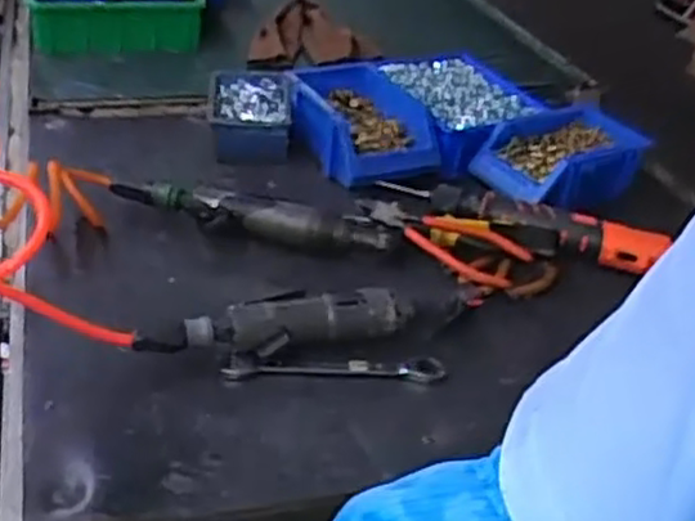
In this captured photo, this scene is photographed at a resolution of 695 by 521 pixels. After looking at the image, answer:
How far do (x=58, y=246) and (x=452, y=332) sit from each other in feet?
1.220

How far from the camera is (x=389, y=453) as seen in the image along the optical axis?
0.629m

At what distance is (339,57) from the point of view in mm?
1182

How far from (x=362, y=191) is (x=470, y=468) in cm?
61.0

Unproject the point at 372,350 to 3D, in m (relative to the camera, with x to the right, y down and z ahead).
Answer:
(0.019, 0.071, 0.704)

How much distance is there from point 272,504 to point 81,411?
6.14 inches

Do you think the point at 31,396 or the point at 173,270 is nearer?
the point at 31,396

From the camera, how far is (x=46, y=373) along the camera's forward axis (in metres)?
0.653

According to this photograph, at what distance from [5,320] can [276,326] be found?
0.240 meters

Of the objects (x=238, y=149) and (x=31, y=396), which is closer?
(x=31, y=396)

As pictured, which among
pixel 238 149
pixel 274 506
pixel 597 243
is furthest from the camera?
pixel 238 149

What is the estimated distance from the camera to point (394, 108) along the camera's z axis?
99.0cm

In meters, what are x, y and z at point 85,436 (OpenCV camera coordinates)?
(-0.182, 0.123, 0.597)

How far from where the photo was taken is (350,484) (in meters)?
0.602

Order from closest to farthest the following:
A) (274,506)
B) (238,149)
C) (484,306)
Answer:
(274,506)
(484,306)
(238,149)

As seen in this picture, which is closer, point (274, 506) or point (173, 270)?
point (274, 506)

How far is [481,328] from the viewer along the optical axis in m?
0.754

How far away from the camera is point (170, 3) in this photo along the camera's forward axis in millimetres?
1165

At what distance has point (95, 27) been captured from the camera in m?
1.167

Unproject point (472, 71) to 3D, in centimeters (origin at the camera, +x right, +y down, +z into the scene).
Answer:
(15.3, -23.3, 108.1)

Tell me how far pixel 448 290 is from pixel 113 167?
15.89 inches

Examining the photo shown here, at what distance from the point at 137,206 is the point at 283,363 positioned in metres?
0.276

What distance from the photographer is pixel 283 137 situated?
37.76 inches
